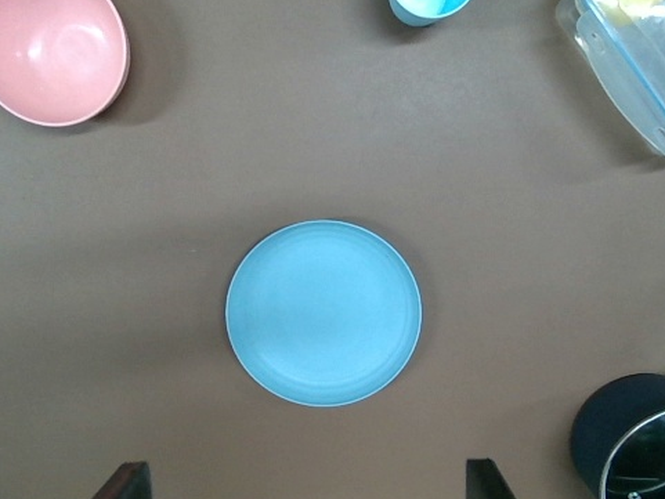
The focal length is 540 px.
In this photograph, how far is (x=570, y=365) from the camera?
57.6 centimetres

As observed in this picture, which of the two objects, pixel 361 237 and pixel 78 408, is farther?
pixel 78 408

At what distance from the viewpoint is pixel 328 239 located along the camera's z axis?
1.817ft

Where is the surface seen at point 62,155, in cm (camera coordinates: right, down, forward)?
(-26.9, -9.4, 54.3)

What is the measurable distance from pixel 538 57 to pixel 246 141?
0.296m

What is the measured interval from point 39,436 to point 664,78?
731mm

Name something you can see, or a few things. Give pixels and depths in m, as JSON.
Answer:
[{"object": "pink bowl", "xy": [46, 40], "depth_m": 0.512}]

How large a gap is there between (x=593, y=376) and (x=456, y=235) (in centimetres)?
22.5

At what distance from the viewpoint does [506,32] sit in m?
0.517

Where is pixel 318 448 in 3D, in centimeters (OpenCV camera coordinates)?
(-1.6, 22.6, 59.7)

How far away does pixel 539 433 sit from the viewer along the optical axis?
1.939 ft

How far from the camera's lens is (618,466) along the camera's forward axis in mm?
562

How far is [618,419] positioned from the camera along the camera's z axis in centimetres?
53.4

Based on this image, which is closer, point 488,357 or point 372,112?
point 372,112

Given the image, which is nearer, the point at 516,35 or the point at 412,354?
the point at 516,35

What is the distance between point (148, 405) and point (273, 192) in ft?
0.902

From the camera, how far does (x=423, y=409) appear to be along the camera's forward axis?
23.14 inches

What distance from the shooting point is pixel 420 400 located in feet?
1.922
